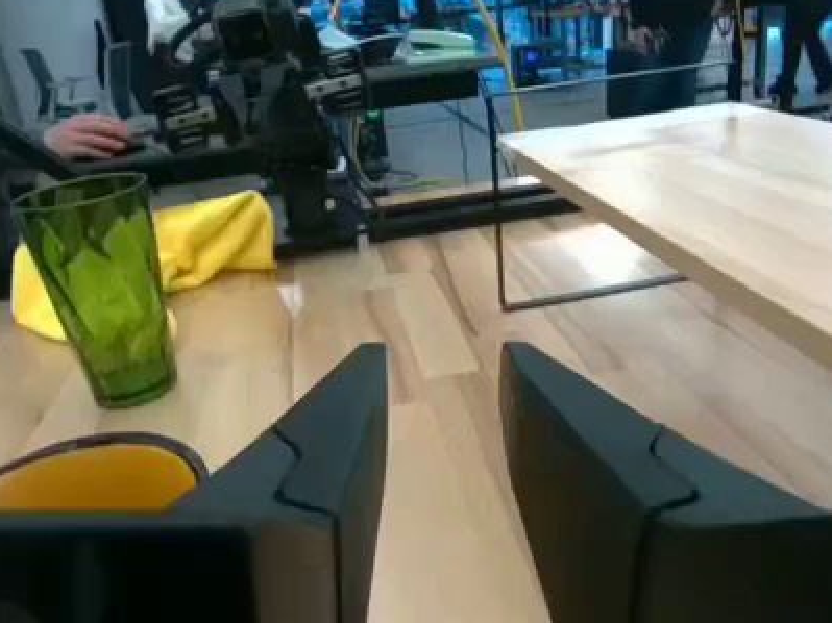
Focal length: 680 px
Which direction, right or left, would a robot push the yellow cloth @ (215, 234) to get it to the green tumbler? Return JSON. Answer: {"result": "left"}
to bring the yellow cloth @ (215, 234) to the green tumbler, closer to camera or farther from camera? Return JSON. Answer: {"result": "closer"}
